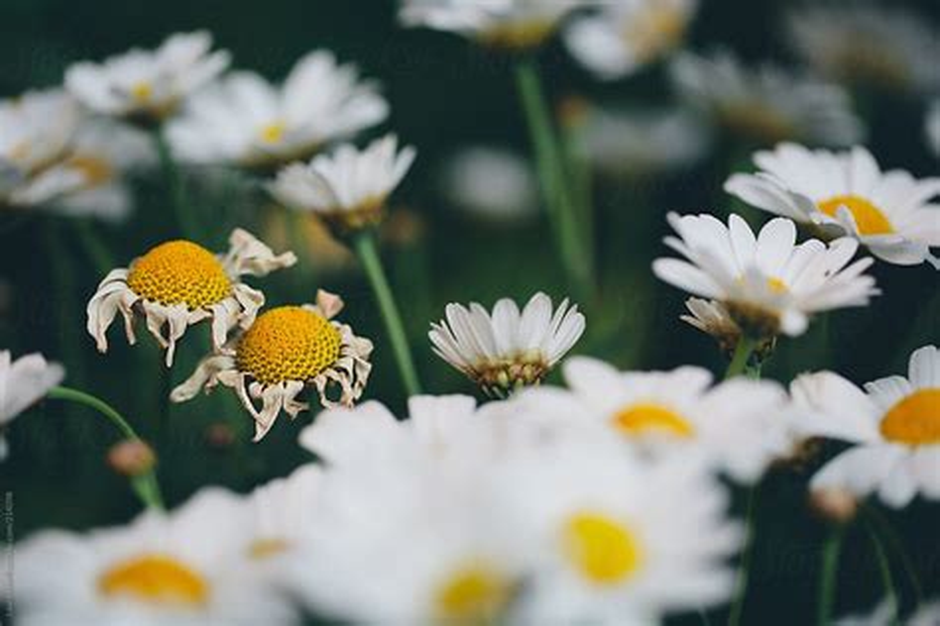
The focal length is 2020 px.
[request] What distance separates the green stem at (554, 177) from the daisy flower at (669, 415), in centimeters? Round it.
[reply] ~21 cm
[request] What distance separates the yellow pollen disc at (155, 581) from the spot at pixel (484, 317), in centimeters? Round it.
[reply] ~9 cm
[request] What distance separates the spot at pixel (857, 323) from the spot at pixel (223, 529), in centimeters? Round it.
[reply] ~21 cm
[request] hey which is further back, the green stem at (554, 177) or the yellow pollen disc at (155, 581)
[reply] the green stem
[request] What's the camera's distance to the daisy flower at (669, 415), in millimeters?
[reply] ~280 mm
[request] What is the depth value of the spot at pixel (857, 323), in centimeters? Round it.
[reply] ~43 cm
